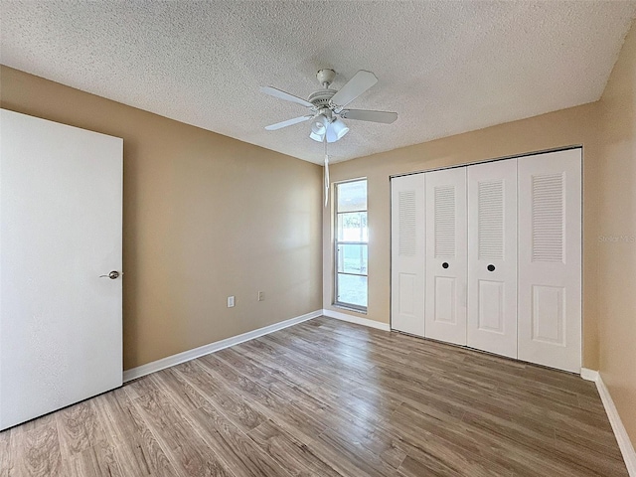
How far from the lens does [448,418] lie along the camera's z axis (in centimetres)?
189

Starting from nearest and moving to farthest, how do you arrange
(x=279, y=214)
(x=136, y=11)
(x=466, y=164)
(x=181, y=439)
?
1. (x=136, y=11)
2. (x=181, y=439)
3. (x=466, y=164)
4. (x=279, y=214)

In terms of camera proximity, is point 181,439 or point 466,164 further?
point 466,164

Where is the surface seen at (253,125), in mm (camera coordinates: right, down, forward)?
(-688, -1211, 2875)

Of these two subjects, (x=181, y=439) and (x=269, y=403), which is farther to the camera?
(x=269, y=403)

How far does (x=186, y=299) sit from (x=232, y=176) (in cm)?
151

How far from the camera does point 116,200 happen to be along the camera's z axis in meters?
2.27

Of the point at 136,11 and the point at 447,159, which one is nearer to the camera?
the point at 136,11

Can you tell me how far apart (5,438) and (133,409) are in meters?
0.68

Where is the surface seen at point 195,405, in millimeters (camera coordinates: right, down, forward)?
(-944, 1288, 2061)

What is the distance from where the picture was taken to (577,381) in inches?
93.4

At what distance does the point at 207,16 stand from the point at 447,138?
277 centimetres

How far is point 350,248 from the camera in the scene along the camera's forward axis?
169 inches

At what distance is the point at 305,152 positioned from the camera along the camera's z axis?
12.5 ft

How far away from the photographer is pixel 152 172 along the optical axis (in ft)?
8.57

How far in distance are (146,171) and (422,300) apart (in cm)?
342

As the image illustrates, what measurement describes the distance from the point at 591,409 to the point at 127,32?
13.2 feet

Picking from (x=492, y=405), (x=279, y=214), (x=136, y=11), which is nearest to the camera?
(x=136, y=11)

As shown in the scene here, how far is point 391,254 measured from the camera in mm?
3730

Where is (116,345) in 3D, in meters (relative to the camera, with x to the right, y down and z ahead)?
(-1.70, 0.90, 2.27)

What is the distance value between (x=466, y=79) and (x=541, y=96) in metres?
0.81

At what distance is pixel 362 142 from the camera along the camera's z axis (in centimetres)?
337

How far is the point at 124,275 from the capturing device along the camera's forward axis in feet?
7.96
